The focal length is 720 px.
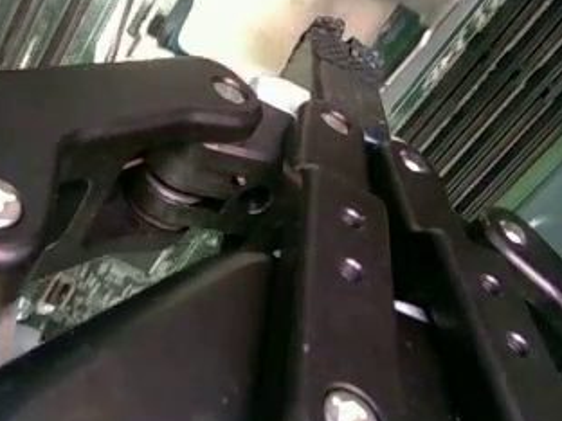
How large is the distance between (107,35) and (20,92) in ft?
0.310

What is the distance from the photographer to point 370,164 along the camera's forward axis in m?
0.126

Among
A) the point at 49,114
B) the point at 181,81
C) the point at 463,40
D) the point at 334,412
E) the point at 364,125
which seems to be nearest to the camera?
the point at 334,412

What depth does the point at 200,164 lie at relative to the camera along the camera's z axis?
0.108 m

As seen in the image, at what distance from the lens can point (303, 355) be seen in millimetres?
68

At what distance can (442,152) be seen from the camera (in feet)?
0.651

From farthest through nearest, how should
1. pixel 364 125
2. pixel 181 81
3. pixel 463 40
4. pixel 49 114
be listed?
pixel 463 40, pixel 364 125, pixel 181 81, pixel 49 114

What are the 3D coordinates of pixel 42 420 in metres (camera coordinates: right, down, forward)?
(-0.019, 0.016, 0.058)

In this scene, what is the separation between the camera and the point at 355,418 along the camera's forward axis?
65mm

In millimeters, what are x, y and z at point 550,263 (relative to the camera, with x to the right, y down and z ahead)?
(43, 8, 117)

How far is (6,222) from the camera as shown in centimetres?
6.9

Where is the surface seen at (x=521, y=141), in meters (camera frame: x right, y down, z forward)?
(0.066, -0.019, 0.197)

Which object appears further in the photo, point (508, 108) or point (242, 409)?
point (508, 108)

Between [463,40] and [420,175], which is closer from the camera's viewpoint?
[420,175]

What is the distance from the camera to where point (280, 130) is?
0.121 meters

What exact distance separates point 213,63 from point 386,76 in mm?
78

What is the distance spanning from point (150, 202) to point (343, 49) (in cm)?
6.8

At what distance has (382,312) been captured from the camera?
0.080 metres

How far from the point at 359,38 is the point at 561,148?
68 millimetres

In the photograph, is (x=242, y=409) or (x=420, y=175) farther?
(x=420, y=175)

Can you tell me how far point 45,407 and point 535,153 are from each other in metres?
0.169

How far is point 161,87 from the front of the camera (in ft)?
0.339

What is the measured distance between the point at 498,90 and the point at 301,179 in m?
0.107
